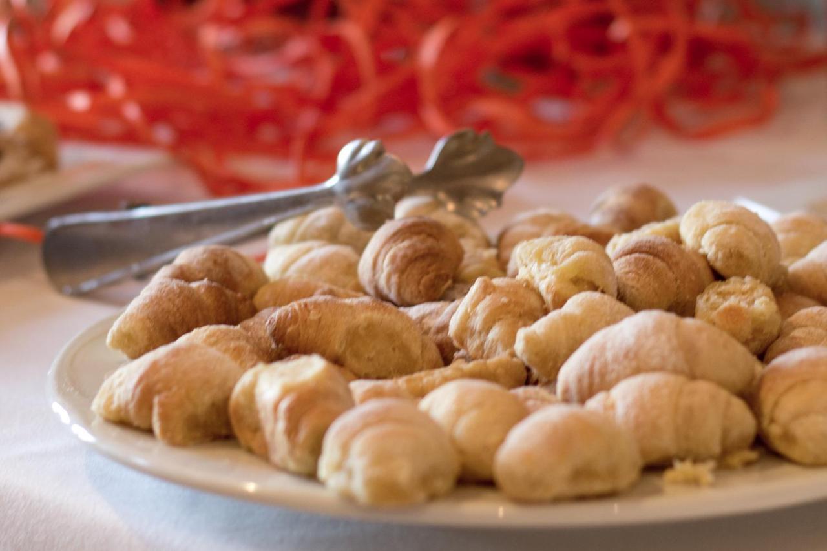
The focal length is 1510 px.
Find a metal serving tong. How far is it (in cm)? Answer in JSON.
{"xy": [251, 216], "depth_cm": 66.3}
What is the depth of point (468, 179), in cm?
69.1
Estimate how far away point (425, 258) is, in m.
0.576
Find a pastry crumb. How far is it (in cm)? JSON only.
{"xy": [690, 472], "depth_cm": 45.5}
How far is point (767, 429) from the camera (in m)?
0.471
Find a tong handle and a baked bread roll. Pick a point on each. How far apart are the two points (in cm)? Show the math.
Tong handle: pixel (161, 233), depth ≈ 69.0 cm
Baked bread roll: pixel (656, 355), depth ≈ 47.5 cm
Difference across the image ≈ 19.7 cm
Depth difference = 69.0 − 47.5 = 21.5 cm
Total distance = √(difference across the image² + depth difference²) = √(19.7² + 21.5²) = 29.2 cm
